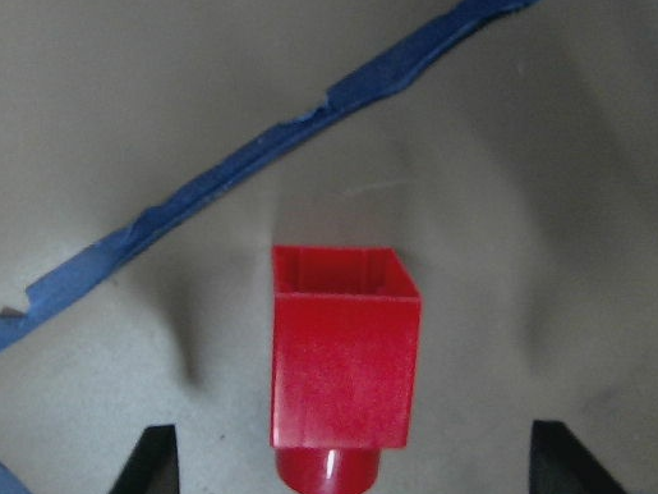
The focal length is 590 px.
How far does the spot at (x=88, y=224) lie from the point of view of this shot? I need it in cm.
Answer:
14 centimetres.
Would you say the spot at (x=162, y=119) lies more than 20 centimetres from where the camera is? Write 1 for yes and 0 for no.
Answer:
0
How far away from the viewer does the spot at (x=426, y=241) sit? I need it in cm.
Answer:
15 centimetres.
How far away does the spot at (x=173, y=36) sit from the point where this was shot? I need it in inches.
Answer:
5 inches.
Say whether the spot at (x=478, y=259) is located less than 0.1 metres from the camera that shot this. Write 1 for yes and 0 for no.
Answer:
0
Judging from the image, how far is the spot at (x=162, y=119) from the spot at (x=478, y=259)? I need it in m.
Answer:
0.09 metres.
